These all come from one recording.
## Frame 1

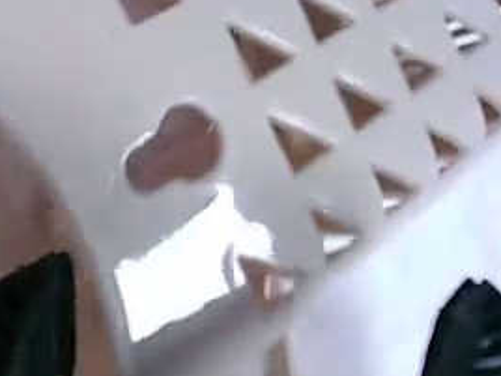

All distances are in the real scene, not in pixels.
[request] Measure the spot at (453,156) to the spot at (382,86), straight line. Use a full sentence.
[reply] From the spot at (453,156) to the spot at (382,86) it is 2.0 centimetres.
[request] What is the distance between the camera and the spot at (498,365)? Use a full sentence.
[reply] The spot at (498,365) lies at roughly 11.1 centimetres from the camera.
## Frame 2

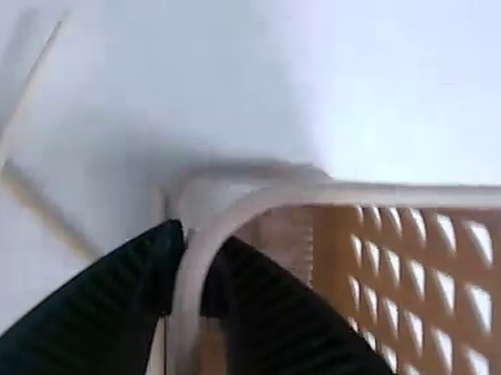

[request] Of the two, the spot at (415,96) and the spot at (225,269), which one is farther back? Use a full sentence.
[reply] Between the spot at (415,96) and the spot at (225,269), the greater distance from the camera belongs to the spot at (415,96).
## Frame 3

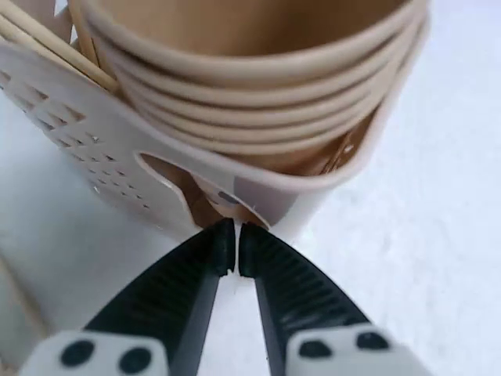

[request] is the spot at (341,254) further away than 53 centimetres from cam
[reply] No.
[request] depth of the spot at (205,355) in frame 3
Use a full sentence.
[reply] From where the picture was taken, the spot at (205,355) in frame 3 is about 20.8 centimetres away.
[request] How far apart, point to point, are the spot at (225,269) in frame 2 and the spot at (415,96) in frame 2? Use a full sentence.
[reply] From the spot at (225,269) in frame 2 to the spot at (415,96) in frame 2 it is 18.4 centimetres.
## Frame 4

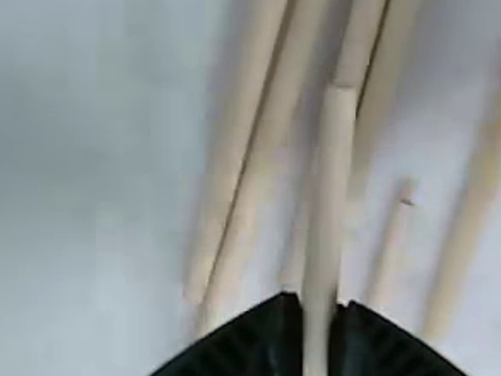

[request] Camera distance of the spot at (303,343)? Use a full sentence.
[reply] From the look of it, the spot at (303,343) is 13.9 centimetres from the camera.
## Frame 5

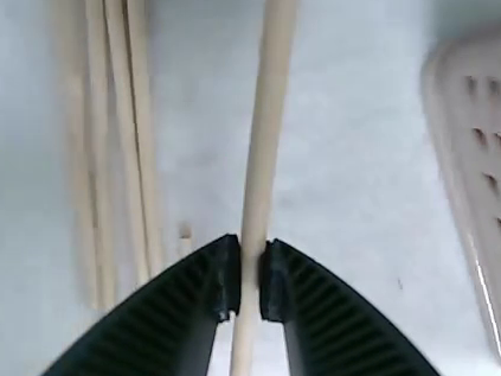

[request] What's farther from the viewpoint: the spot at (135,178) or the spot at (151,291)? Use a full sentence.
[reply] From the camera's viewpoint, the farther of the spot at (135,178) and the spot at (151,291) is the spot at (135,178).
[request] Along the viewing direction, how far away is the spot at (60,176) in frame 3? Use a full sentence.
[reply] The spot at (60,176) in frame 3 sits 24.7 centimetres from the camera.
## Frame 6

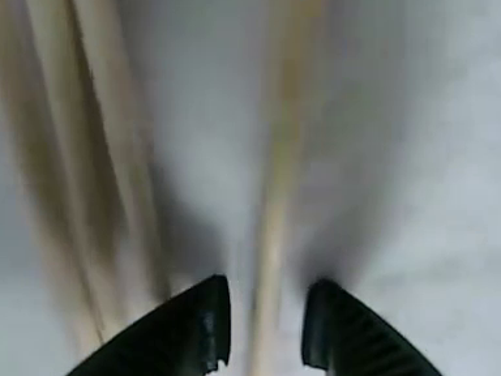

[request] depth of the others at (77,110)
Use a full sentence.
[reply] The others at (77,110) sit 10.9 centimetres from the camera.
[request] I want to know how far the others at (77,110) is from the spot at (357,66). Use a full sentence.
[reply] The others at (77,110) and the spot at (357,66) sit about 5.1 centimetres from each other.
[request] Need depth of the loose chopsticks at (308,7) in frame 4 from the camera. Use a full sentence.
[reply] The camera sees the loose chopsticks at (308,7) in frame 4 at a depth of 14.3 centimetres.
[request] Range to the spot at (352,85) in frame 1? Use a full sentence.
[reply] From the look of it, the spot at (352,85) in frame 1 is 15.7 centimetres from the camera.
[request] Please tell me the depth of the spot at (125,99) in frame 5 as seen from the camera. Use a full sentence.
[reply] Along the camera's viewing axis, the spot at (125,99) in frame 5 is 18.3 centimetres out.
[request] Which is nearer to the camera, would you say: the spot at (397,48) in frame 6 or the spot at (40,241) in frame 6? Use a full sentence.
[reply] Of the spot at (397,48) in frame 6 and the spot at (40,241) in frame 6, the camera is closer to the spot at (397,48) in frame 6.
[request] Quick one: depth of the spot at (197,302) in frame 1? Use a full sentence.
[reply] The spot at (197,302) in frame 1 is at a depth of 13.6 centimetres.
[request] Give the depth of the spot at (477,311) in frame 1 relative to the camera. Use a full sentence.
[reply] Looking through the camera, the spot at (477,311) in frame 1 is about 12.2 centimetres away.
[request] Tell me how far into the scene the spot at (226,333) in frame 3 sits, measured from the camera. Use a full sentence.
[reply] The z-distance from the camera to the spot at (226,333) in frame 3 is 21.3 centimetres.
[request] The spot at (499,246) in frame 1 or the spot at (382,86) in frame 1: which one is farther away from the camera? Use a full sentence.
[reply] When the spot at (499,246) in frame 1 and the spot at (382,86) in frame 1 are compared by camera distance, the farther is the spot at (499,246) in frame 1.
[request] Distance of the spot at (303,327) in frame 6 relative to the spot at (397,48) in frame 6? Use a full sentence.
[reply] A string stretched from the spot at (397,48) in frame 6 to the spot at (303,327) in frame 6 would measure 6.1 centimetres.
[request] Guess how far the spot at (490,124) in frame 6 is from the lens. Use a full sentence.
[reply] The camera is separated from the spot at (490,124) in frame 6 by 9.9 centimetres.
